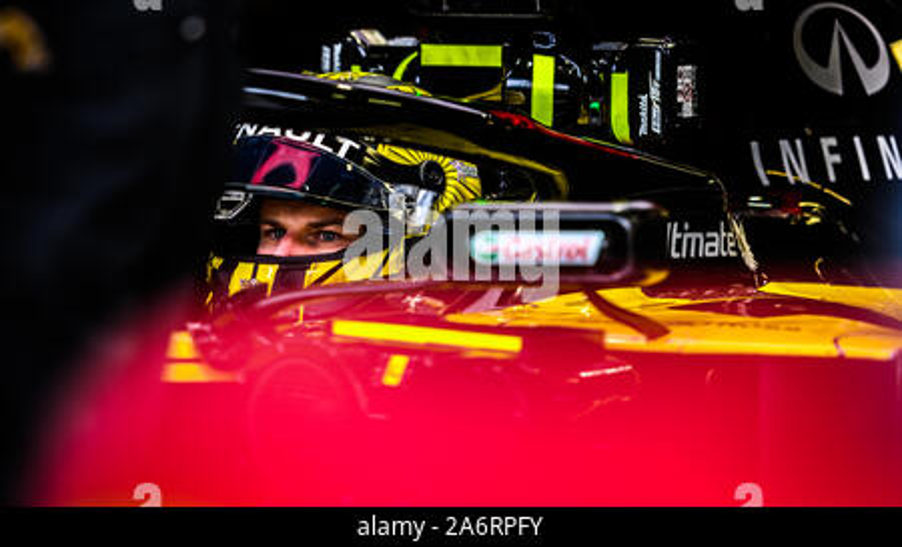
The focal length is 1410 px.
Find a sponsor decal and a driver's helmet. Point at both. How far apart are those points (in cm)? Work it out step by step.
Sponsor decal: pixel (538, 247), depth ≈ 116.3 cm
Driver's helmet: pixel (333, 189), depth ≈ 165.3 cm
Offset across the image ≈ 22.4 cm
Depth offset = 165.3 − 116.3 = 49.0 cm
Straight-line distance = √(offset across the image² + depth offset²) = √(22.4² + 49.0²) = 53.9 cm
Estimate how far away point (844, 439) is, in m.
1.343
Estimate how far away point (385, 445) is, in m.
1.246
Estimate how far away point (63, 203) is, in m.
0.956
